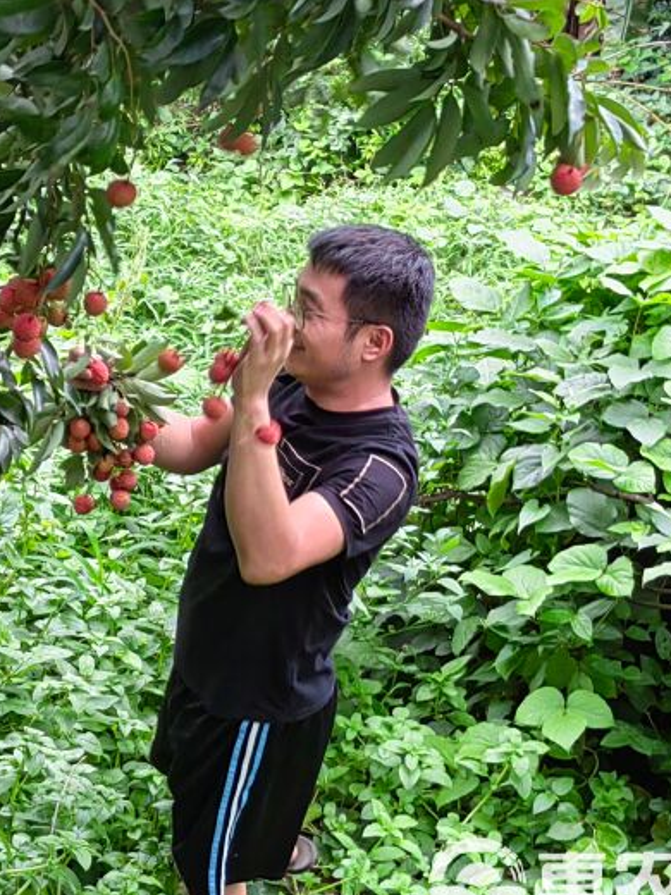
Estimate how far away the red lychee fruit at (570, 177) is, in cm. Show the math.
Endpoints: (550, 178), (585, 178)
Physical size ≈ 3.5 cm
Apparent size = 585 - 550 = 35 px
Focal length ≈ 1500 px
Distance = focal length × physical size / apparent size = 1500 × 3.5 / 35 = 150.0 cm
